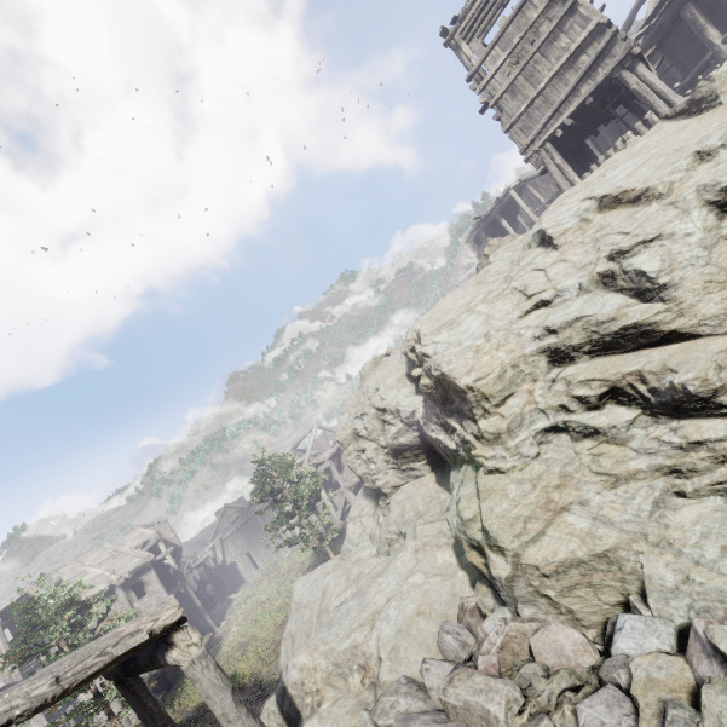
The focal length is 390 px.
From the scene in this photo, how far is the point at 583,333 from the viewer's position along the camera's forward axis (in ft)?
19.5

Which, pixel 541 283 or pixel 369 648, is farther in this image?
pixel 369 648

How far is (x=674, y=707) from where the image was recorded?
344cm

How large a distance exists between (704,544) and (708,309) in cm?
298

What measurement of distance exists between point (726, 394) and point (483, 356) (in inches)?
127

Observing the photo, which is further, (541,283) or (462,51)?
(462,51)

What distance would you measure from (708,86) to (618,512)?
7.36 meters

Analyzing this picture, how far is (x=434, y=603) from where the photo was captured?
7.91 metres

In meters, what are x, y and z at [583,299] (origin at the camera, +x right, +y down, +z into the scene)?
(3.58, -1.03, 6.23)

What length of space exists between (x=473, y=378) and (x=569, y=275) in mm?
2338

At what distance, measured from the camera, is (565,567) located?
17.6 ft

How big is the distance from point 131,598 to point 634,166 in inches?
1298

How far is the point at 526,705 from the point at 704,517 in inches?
124

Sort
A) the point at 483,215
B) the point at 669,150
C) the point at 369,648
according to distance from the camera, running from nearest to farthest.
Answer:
the point at 669,150
the point at 369,648
the point at 483,215

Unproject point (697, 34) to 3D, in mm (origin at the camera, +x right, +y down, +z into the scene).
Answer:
(12151, -11928, 14086)

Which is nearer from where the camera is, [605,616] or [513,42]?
[605,616]

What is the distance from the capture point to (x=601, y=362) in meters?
5.91

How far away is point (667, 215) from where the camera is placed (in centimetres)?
546

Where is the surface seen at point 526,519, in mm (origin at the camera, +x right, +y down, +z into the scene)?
(2519, 2403, 5833)

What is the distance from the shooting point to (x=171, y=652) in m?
6.16

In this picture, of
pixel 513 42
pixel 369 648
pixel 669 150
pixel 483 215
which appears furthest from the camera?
pixel 483 215

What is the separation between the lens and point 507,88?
1342cm

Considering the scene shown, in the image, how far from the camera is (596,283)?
607cm
